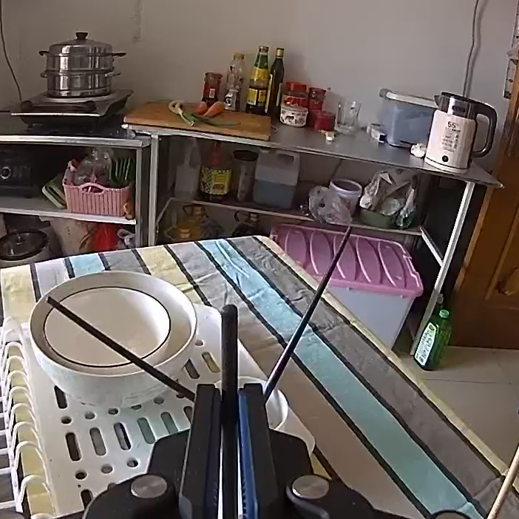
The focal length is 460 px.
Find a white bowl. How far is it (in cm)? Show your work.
Pixel: (140, 310)
Endpoints: (32, 338), (195, 338)
Size in pixels = 195 - 32 = 163 px
Physical size ~ 14.6 cm
Depth = focal length * physical size / size in pixels = 460 * 14.6 / 163 = 41.2 cm
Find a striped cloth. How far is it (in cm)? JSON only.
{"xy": [404, 427], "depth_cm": 42.7}
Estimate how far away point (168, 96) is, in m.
1.649
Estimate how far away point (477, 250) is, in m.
1.489
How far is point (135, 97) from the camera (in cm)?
165.4
